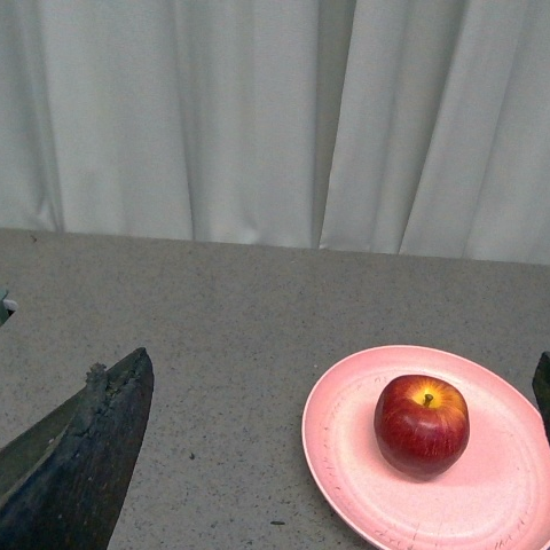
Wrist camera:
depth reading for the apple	362 mm
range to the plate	373 mm
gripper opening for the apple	75 mm
